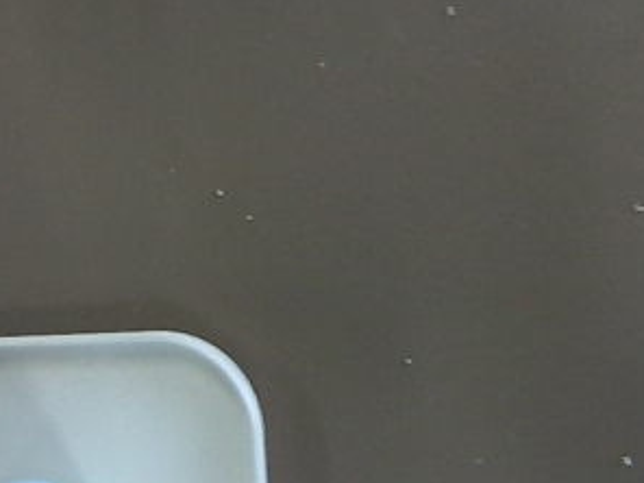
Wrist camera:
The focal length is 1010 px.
Query: So how far is the surface at 545,5 from the surface at 135,364?
Result: 18 centimetres
Query: What's the distance to the surface at 135,364 from the camera position?
Result: 35 centimetres
Query: Guess how far the surface at 568,384 is from the lens.
Result: 31 centimetres
Query: what depth is the surface at 192,360 at
Result: 34 centimetres
Query: Is the surface at 545,5 nearer the camera than the surface at 157,414, or is it the reverse?
Result: the surface at 545,5
Query: Please report the distance between the lens and the surface at 440,444.
Result: 32 centimetres
Query: Estimate the true distance between the surface at 192,360 and the surface at 568,384.
Result: 12 centimetres
Query: At what distance from the camera does the surface at 220,388 appear?
Result: 34 centimetres
